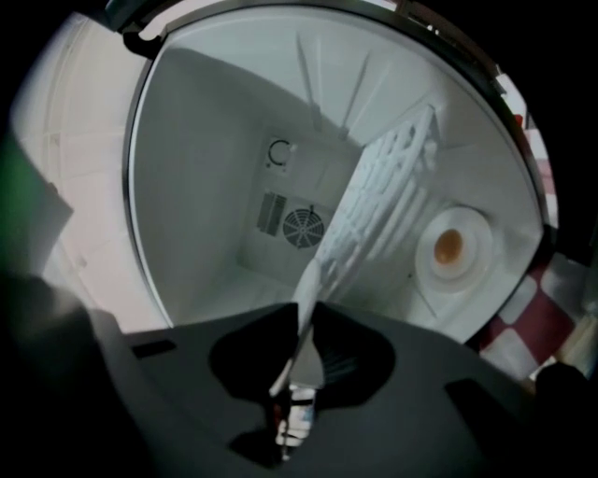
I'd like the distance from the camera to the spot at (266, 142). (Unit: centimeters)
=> Looks like 22.4 cm.
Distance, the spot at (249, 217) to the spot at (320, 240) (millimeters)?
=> I get 156 mm.
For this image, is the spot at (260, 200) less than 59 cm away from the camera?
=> Yes
